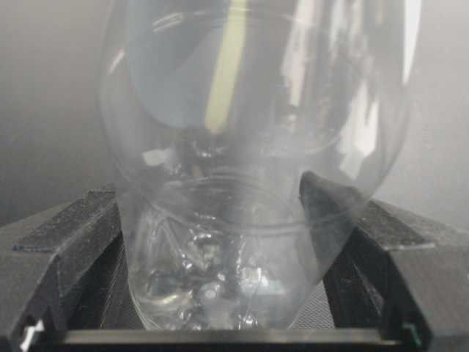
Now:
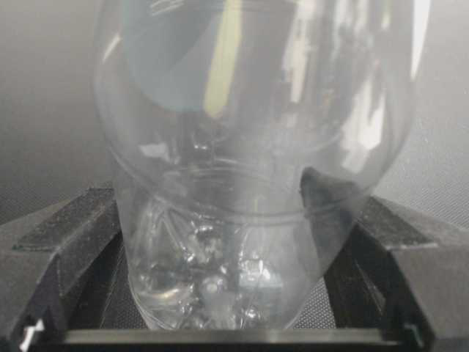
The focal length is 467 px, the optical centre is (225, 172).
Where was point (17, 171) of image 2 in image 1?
[20, 181]
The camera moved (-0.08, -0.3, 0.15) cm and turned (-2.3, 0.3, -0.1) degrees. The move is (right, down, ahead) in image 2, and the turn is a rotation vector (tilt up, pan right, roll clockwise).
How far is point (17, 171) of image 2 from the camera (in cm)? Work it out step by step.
In image 1: (20, 181)
Lens distortion: small
Without the rotation = (20, 181) rotated by (2.3, -0.3, 0.1) degrees = (17, 162)
Parallax in y = 162 - 171 = -9 px, too small to triangulate
Depth by eye ≈ 16.5 cm
